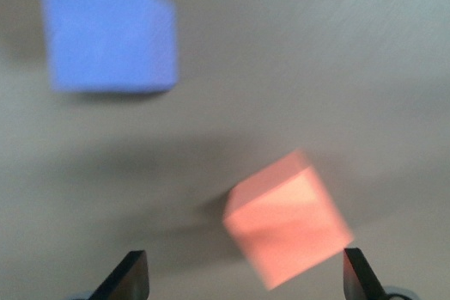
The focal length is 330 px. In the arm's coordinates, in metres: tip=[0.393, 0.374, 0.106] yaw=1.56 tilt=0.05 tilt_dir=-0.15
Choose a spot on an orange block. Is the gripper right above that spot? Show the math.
Orange block: pixel (288, 217)
Where the gripper would land: (251, 215)
Offset right in the picture ≈ 0.023 m
Offset up in the picture ≈ -0.002 m
Picture right, in the arm's axes = (cos(yaw), sin(yaw)) = (cos(1.56), sin(1.56)) = (0.011, 1.000)
Picture up, in the arm's axes = (-sin(yaw), cos(yaw)) = (-1.000, 0.011)
Move = offset right · picture right + offset up · picture up = 0.023 · (0.011, 1.000) + (-0.002) · (-1.000, 0.011) = (0.002, 0.023) m
Target = tip + move = (0.393, 0.374) + (0.002, 0.023) = (0.395, 0.397) m
Length of the move = √(0.002² + 0.023²) = 0.023 m
Lined up (within 0.02 m)? 0.023 ≥ 0.02, so no
